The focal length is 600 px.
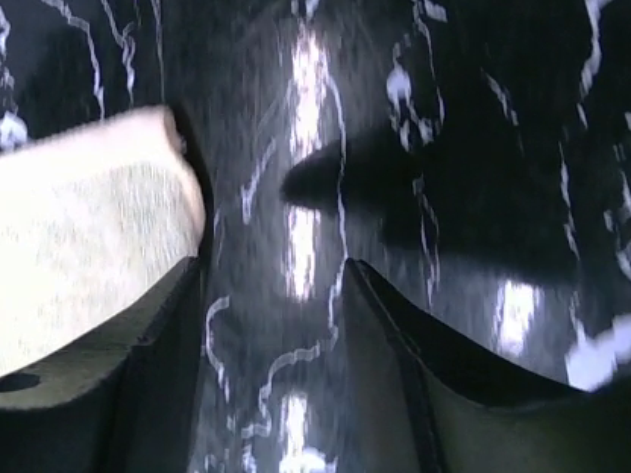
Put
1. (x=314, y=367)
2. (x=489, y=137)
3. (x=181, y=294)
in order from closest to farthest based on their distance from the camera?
(x=181, y=294) → (x=489, y=137) → (x=314, y=367)

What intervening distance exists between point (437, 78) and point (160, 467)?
10.1 cm

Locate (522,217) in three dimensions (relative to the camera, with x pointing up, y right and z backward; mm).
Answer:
(5, 50, -146)

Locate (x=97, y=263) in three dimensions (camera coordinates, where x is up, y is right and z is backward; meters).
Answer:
(-0.009, -0.073, -0.196)

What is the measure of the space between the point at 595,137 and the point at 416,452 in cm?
9.0

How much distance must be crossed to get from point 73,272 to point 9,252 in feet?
0.094

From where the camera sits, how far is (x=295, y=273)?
0.177 meters

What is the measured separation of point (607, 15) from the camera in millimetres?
122

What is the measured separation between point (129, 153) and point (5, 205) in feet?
0.197

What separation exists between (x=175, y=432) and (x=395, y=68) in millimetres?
94

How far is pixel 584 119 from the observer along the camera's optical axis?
0.132 metres

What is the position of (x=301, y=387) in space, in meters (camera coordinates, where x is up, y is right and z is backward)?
(-0.048, -0.005, -0.194)

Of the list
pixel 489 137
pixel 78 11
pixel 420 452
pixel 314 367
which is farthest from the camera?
pixel 314 367

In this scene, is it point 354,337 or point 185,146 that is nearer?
point 354,337

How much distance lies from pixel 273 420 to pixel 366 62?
0.408ft

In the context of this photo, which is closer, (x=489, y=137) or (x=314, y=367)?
(x=489, y=137)

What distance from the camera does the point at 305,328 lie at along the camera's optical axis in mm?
184

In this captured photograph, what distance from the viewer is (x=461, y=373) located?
8.0 cm

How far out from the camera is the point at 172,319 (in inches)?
4.05

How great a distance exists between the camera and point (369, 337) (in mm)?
109

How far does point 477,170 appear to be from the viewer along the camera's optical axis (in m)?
0.145

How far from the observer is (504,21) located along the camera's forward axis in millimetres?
129

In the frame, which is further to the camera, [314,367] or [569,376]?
[314,367]
